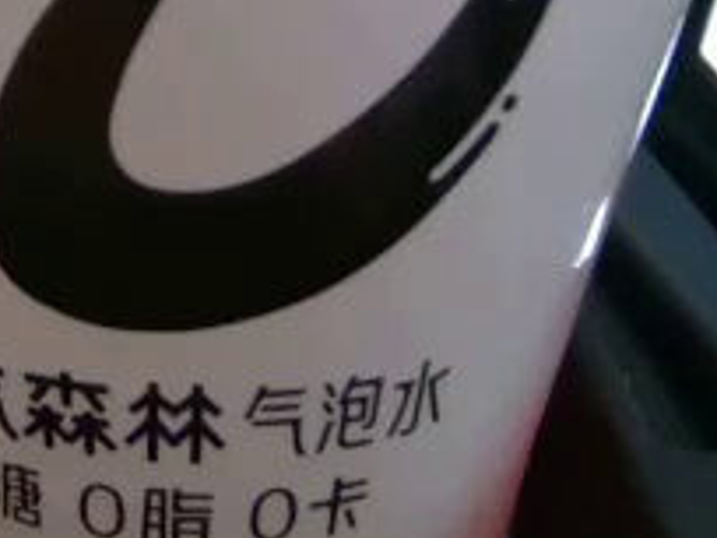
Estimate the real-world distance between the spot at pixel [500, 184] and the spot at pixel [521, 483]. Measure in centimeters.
Best guess: 3.9 centimeters.

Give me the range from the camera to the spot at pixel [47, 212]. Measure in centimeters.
Somewhere near 6.6 centimeters.

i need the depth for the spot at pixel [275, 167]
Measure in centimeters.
6.6 centimeters.

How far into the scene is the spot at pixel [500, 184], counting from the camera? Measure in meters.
Estimated at 0.072 meters.

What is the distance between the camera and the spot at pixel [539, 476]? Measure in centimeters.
Somewhere near 10.1 centimeters.

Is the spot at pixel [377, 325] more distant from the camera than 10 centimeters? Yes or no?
no

